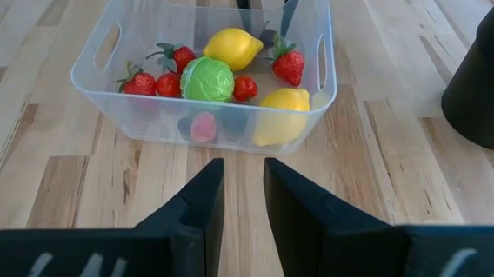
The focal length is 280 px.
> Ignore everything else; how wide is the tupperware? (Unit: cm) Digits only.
20
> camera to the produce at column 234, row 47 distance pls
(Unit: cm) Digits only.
28
